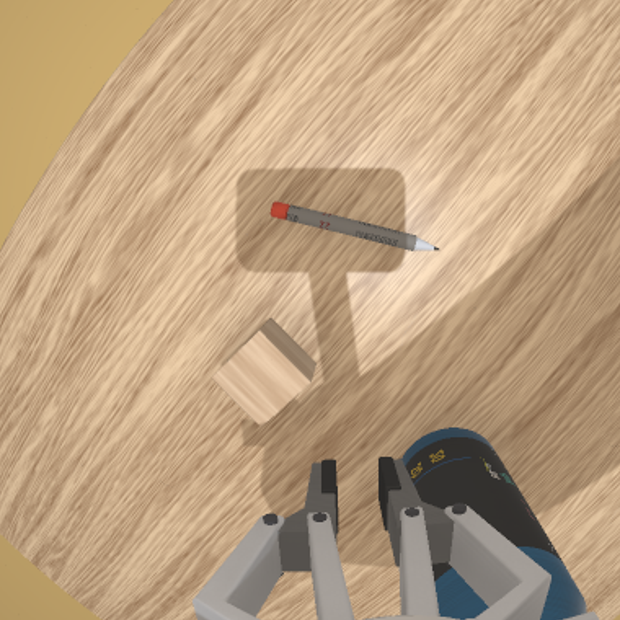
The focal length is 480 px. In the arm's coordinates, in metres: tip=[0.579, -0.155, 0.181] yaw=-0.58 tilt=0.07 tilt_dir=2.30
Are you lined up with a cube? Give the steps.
Cube: pixel (266, 372)
Where the gripper would land: (356, 387)
Gap right in the picture ≈ -0.048 m
Gap up in the picture ≈ 0.021 m
Picture right, in the arm's axes = (cos(yaw), sin(yaw)) = (cos(-0.58), sin(-0.58)) = (0.836, -0.548)
Picture up, in the arm's axes = (-sin(yaw), cos(yaw)) = (0.548, 0.836)
Move = gap right * picture right + gap up * picture up = -0.048 * (0.836, -0.548) + 0.021 * (0.548, 0.836) = (-0.029, 0.044) m
Goal = tip + move = (0.579, -0.155) + (-0.029, 0.044) = (0.550, -0.111) m
Distance to move = sqrt((-0.029)^2 + 0.044^2) = 0.053 m
Lined up (within 0.02 m)? 0.053 >= 0.02, so no
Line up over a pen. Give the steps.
Pen: pixel (349, 227)
Where the gripper would land: (356, 387)
Gap right in the picture ≈ -0.001 m
Gap up in the picture ≈ 0.098 m
Picture right, in the arm's axes = (cos(yaw), sin(yaw)) = (cos(-0.58), sin(-0.58)) = (0.836, -0.548)
Picture up, in the arm's axes = (-sin(yaw), cos(yaw)) = (0.548, 0.836)
Move = gap right * picture right + gap up * picture up = -0.001 * (0.836, -0.548) + 0.098 * (0.548, 0.836) = (0.053, 0.082) m
Goal = tip + move = (0.579, -0.155) + (0.053, 0.082) = (0.632, -0.073) m
Distance to move = sqrt(0.053^2 + 0.082^2) = 0.098 m
Lined up already (within 0.02 m)? 0.098 >= 0.02, so no
